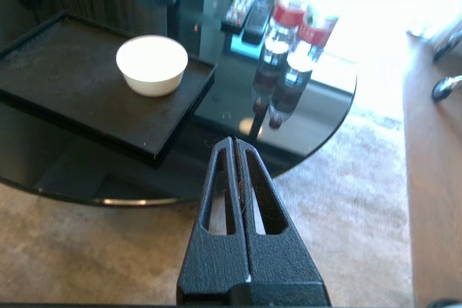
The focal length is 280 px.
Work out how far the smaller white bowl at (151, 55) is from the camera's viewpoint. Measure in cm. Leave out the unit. 50.6
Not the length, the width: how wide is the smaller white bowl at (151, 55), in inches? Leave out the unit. 4.5
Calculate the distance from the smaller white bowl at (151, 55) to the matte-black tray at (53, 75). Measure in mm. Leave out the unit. 172
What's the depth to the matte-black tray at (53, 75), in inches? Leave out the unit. 18.8
